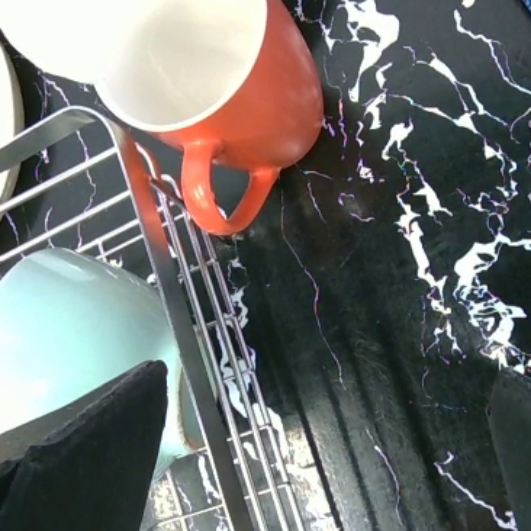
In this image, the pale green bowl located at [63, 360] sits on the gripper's left.
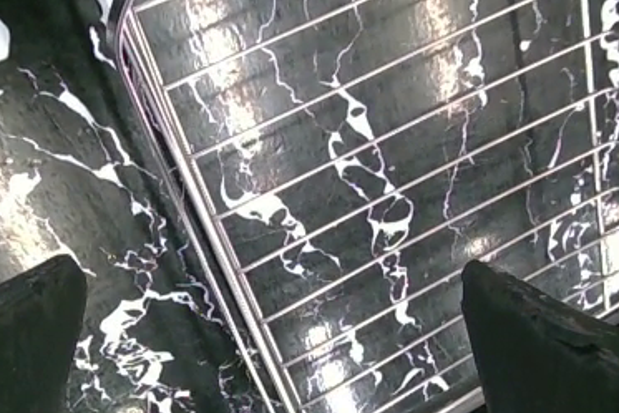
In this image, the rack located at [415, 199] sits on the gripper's right.
